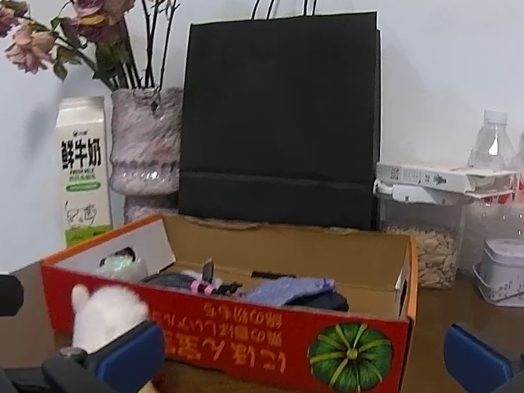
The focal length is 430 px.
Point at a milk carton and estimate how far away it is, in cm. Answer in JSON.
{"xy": [80, 119], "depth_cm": 52.9}
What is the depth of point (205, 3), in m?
0.601
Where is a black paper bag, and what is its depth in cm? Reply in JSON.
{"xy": [283, 98], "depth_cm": 49.6}
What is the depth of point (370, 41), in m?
0.444
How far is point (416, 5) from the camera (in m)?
0.532
